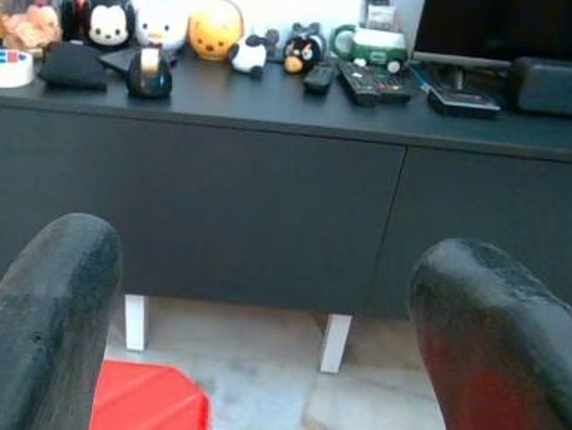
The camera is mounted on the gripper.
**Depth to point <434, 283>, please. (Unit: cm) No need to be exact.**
10 cm

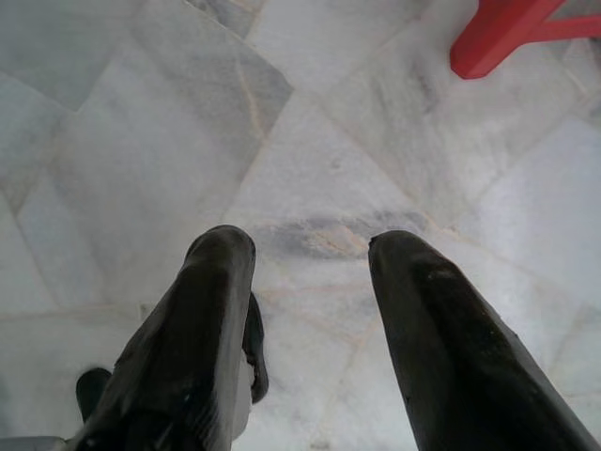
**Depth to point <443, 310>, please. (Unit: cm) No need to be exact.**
6 cm

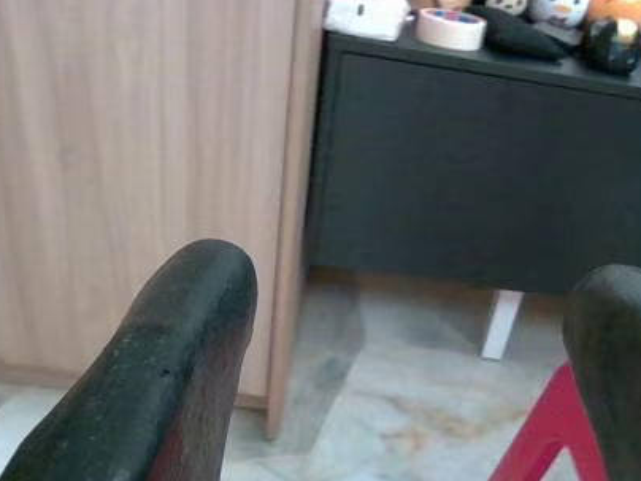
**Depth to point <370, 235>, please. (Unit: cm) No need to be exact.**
94 cm

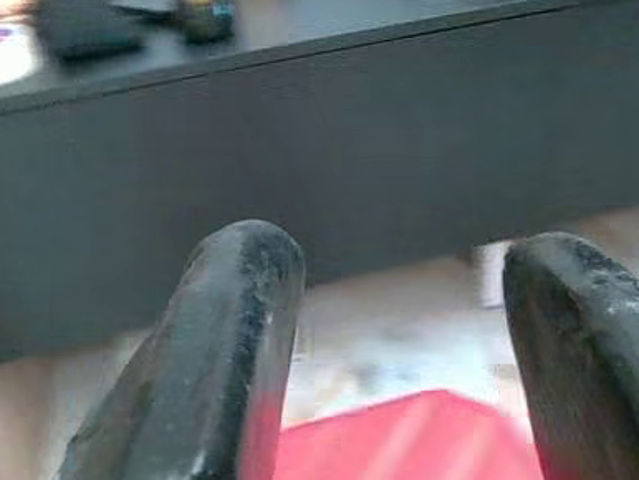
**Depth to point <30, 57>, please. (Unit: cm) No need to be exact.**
72 cm

